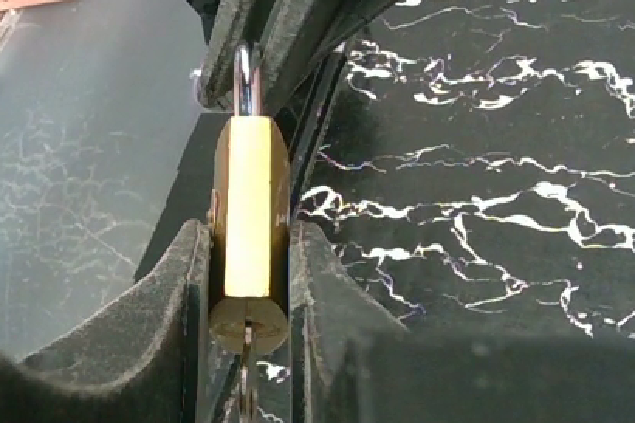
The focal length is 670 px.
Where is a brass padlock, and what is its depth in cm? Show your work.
Position in the image: (250, 183)
Edge pixels: (214, 240), (287, 240)
Apparent size = 287 - 214 = 73 px
Actual size ≈ 1.4 cm
Depth = focal length · actual size / apparent size = 670 · 1.4 / 73 = 12.8 cm
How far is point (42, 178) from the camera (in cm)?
68.6
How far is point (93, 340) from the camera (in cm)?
8.2
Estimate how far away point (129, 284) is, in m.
0.56
